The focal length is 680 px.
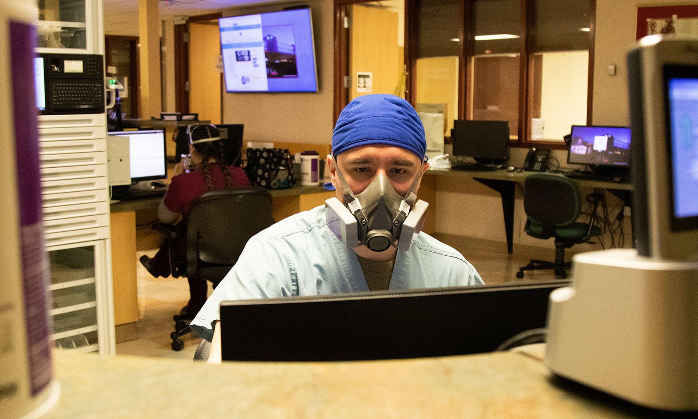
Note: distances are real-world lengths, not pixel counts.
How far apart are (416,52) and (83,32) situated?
5.20 metres

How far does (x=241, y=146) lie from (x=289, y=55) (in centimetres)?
379

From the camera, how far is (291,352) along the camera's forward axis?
78 cm

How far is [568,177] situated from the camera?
19.6 feet

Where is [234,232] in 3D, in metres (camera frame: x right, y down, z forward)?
(-0.69, 0.14, 4.11)

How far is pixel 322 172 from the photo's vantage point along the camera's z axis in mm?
5723

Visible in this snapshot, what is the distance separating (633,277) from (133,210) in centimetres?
418

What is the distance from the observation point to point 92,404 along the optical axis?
44 cm

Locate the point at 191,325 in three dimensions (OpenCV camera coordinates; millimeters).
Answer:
(-310, 228, 1345)

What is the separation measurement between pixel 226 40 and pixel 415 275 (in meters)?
9.01

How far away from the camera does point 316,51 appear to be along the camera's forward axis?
29.5ft

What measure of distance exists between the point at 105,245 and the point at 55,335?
574mm

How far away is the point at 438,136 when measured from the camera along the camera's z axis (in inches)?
298

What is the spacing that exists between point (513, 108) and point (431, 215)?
1551mm

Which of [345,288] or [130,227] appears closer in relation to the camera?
[345,288]

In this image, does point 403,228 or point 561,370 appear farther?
point 403,228

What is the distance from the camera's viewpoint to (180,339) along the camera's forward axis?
4367 mm

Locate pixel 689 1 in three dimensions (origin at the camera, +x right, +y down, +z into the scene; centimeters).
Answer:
(296, -181, 595)

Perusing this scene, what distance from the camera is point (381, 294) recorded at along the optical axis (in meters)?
0.78

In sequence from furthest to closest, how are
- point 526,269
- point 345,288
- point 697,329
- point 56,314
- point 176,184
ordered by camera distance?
point 526,269 > point 176,184 > point 56,314 > point 345,288 > point 697,329

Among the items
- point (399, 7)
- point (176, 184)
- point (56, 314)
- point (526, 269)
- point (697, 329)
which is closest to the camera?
point (697, 329)

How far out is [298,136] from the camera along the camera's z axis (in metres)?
9.41
